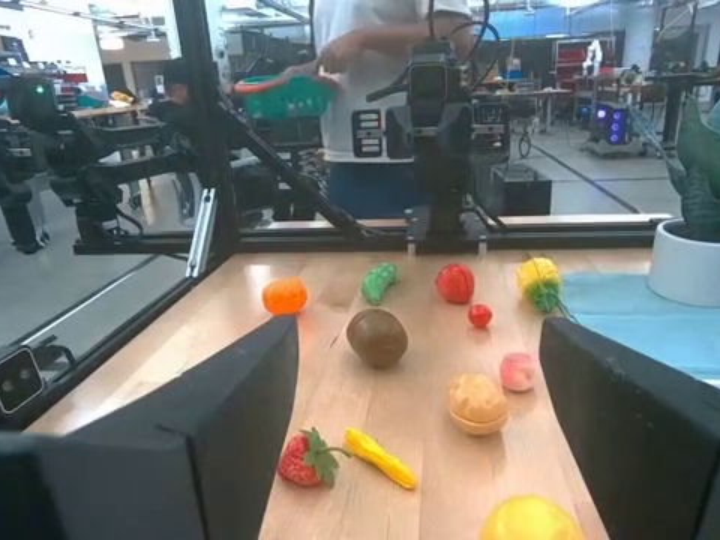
The distance from the camera to the surface at (146, 152) comes out to 0.828 m.
The distance from the camera to the surface at (594, 179) comes out to 4.144 m.
The distance from the camera to the surface at (9, 47) comes out to 3.812 m.
